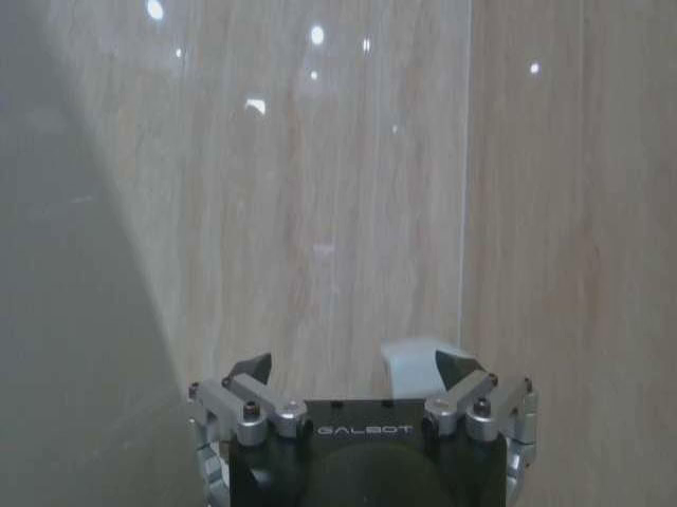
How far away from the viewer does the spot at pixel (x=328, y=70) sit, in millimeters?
565
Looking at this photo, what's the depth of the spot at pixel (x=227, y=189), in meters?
0.533
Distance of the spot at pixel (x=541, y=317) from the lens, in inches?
14.3
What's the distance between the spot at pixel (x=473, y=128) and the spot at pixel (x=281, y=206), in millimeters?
322
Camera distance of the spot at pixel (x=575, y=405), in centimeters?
31.2
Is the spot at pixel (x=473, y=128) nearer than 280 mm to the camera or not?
Nope
